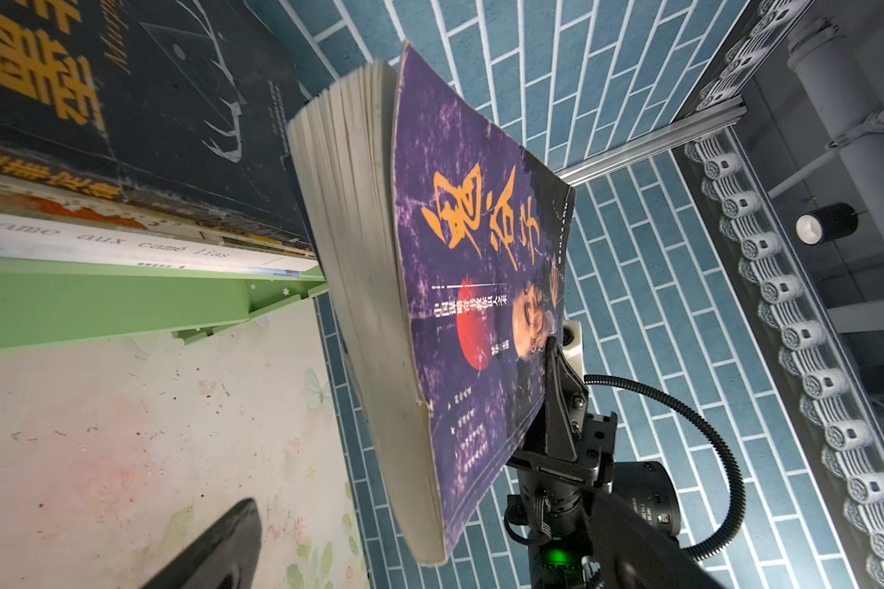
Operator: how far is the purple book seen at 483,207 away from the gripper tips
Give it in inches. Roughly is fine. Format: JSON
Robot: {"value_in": 4}
